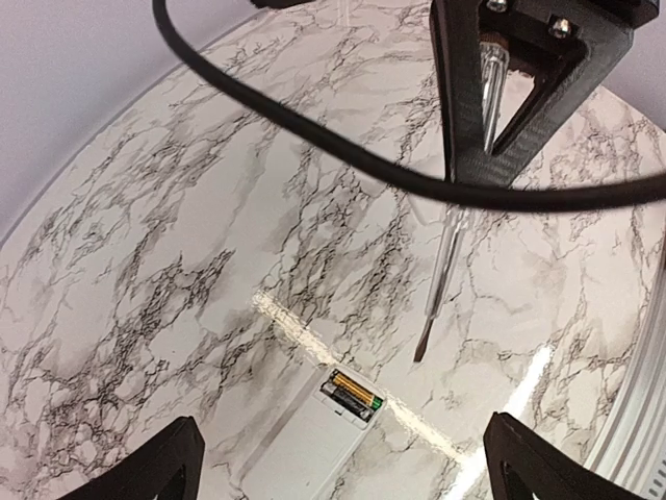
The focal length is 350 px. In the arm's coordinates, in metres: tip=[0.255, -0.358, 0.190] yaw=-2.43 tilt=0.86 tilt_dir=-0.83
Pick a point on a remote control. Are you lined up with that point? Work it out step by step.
Remote control: pixel (312, 448)
Going straight down, the gripper lands at: (353, 423)
Gap right in the picture ≈ -0.031 m
Gap up in the picture ≈ -0.019 m
Picture right, in the arm's axes = (cos(yaw), sin(yaw)) = (cos(-2.43), sin(-2.43)) = (-0.757, -0.653)
Picture up, in the arm's axes = (-sin(yaw), cos(yaw)) = (0.653, -0.757)
Move = gap right × picture right + gap up × picture up = -0.031 × (-0.757, -0.653) + (-0.019) × (0.653, -0.757) = (0.011, 0.035) m
Target = tip + move = (0.255, -0.358) + (0.011, 0.035) = (0.266, -0.323) m
Length of the move = √(0.011² + 0.035²) = 0.037 m
Lined up (within 0.02 m)? 0.037 ≥ 0.02, so no
